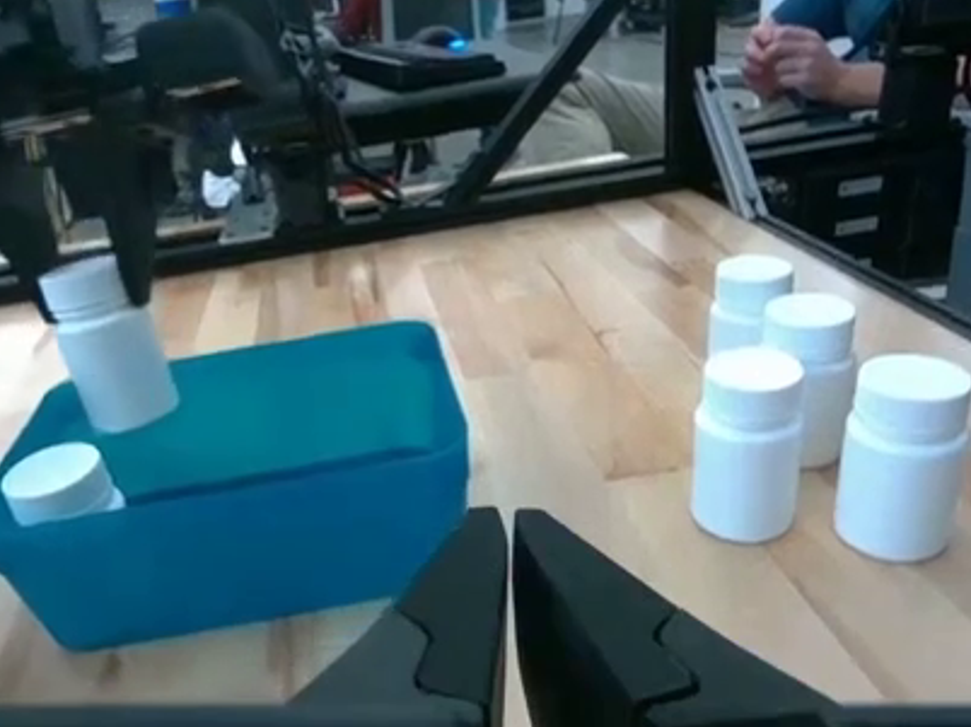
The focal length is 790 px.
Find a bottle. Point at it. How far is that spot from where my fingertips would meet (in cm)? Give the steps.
Where the fingertips would meet: at (509, 542), depth ≈ 11.0 cm
Bottle: at (749, 409), depth ≈ 29.4 cm
Forward = object depth − fingertip depth = 29.4 − 11.0 = 18.4 cm
Right of the fingertips ≈ 10.8 cm
Down from the fingertips ≈ -1.8 cm
Distance = √(forward² + right² + down²) = √(18.4² + 10.8² + (-1.8)²) = 21.4 cm
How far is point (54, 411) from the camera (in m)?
0.363
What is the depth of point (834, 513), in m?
0.321
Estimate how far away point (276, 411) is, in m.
0.409
